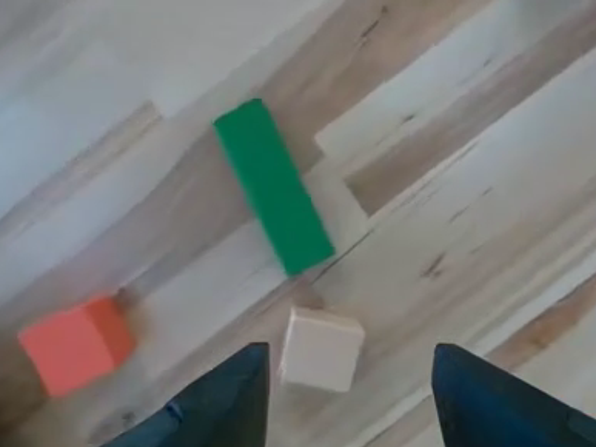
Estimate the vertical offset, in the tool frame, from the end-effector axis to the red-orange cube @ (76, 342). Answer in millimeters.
down by 36 mm

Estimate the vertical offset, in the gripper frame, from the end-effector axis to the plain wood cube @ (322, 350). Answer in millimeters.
down by 48 mm

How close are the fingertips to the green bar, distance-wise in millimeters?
approx. 123 mm

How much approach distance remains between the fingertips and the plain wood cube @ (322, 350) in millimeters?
approx. 101 mm

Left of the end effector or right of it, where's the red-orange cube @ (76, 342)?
left

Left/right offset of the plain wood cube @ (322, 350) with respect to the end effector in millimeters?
left by 7 mm

